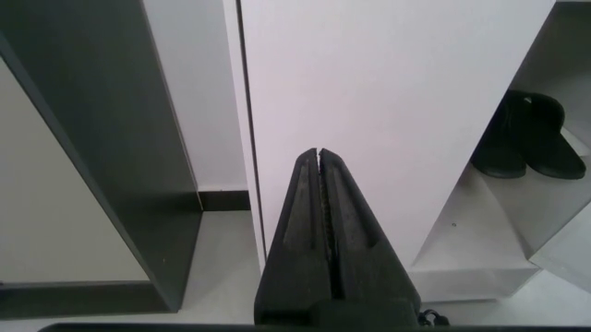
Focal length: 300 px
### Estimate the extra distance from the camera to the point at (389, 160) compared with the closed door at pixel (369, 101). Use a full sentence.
The difference in camera distance, the point at (389, 160) minus the closed door at pixel (369, 101), is 4.7 cm.

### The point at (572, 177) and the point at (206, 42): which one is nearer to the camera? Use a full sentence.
Comparing the point at (572, 177) with the point at (206, 42), the nearer to the camera is the point at (572, 177).

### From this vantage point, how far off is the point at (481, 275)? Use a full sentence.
The camera sees the point at (481, 275) at a depth of 48.7 cm.

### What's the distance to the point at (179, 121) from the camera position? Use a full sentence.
The estimated depth of the point at (179, 121) from the camera is 54.8 cm.

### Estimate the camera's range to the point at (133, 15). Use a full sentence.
The point at (133, 15) appears at a camera distance of 38.8 cm.

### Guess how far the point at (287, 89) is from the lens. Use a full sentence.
Seen from the camera, the point at (287, 89) lies at a depth of 24.4 cm.

